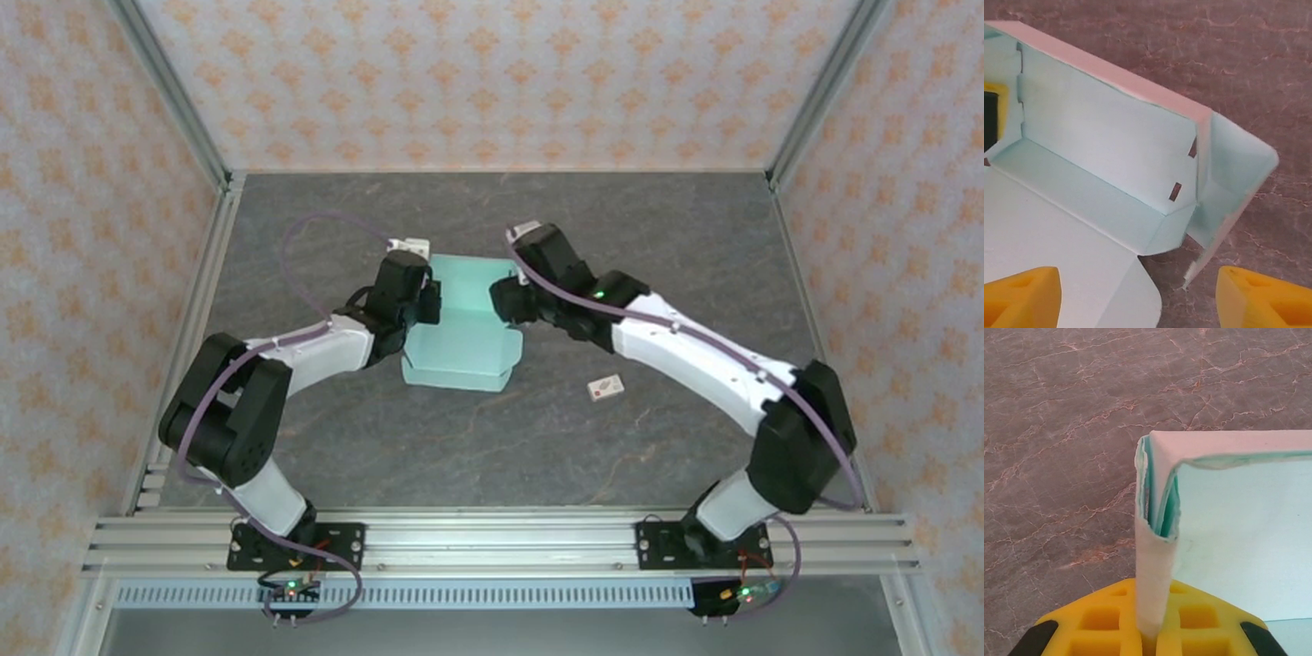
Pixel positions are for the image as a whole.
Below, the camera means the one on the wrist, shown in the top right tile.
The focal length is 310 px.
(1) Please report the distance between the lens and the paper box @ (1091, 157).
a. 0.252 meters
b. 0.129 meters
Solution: a
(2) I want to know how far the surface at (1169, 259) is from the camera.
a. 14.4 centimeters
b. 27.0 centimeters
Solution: b
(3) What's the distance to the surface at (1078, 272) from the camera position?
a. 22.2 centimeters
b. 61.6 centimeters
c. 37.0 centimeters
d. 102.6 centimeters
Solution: a
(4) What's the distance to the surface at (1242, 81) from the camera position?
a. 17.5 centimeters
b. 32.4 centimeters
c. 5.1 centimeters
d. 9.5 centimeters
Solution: b
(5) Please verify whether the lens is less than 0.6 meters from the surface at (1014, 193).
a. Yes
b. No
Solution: a
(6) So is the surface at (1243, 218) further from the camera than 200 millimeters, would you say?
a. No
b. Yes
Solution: b
